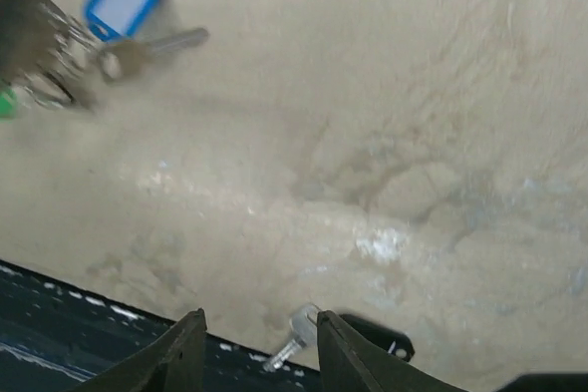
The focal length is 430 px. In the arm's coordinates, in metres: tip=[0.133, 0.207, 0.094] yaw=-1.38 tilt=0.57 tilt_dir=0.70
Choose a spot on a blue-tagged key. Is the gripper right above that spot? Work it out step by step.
Blue-tagged key: pixel (117, 13)
Spot straight below the gripper: (311, 239)
Gap right in the image ≈ -0.088 m
Gap up in the image ≈ 0.107 m
Image right, in the arm's axes = (cos(yaw), sin(yaw)) = (cos(-1.38), sin(-1.38)) = (0.190, -0.982)
Image up, in the arm's axes = (-sin(yaw), cos(yaw)) = (0.982, 0.190)
Move = gap right × image right + gap up × image up = -0.088 × (0.190, -0.982) + 0.107 × (0.982, 0.190) = (0.088, 0.107) m
New position = tip + move = (0.133, 0.207) + (0.088, 0.107) = (0.221, 0.314) m
Distance to move = √(0.088² + 0.107²) = 0.139 m
Lined up (within 0.02 m)? 0.139 ≥ 0.02, so no
